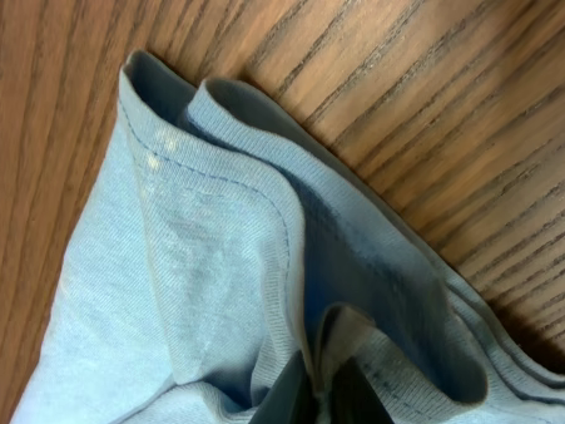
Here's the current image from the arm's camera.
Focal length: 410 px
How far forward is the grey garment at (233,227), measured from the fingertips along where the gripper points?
Only counting the approach direction, the grey garment at (233,227) is forward of the fingertip plane by 0.027m.
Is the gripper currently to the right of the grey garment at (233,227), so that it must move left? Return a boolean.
true
